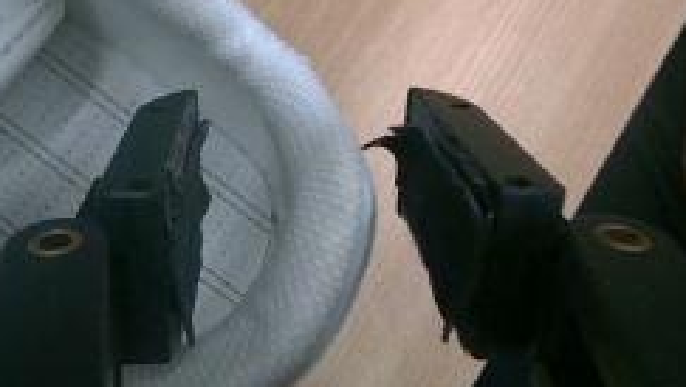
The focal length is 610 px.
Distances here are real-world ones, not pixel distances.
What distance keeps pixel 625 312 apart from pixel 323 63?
0.130m

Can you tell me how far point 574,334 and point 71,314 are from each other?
0.057 meters

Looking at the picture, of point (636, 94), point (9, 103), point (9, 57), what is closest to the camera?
point (9, 57)

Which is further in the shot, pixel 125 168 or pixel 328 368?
pixel 328 368

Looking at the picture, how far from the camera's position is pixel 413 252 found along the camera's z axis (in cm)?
18.8

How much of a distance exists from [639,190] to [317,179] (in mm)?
217

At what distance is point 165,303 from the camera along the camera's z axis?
0.079 metres

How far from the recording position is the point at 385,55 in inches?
7.39

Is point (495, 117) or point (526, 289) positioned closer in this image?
point (526, 289)

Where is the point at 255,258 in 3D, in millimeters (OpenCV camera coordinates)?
(-25, 18, 174)

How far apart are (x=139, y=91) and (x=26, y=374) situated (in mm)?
124

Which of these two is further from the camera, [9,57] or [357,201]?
[9,57]

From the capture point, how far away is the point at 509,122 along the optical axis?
19.8 centimetres

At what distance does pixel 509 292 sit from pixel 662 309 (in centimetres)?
2.0

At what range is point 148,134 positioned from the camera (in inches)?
3.60

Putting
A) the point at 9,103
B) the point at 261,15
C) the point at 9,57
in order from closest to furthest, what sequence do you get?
the point at 9,57, the point at 9,103, the point at 261,15

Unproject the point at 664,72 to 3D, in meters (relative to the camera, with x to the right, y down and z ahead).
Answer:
(0.148, -0.057, 0.304)

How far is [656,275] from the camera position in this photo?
0.240ft

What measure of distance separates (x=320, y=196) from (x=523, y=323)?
48 mm

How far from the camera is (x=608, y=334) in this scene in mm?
67

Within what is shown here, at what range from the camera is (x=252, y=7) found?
17.6cm

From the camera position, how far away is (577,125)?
205 millimetres

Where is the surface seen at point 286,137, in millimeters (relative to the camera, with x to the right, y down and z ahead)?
(-12, -12, 130)
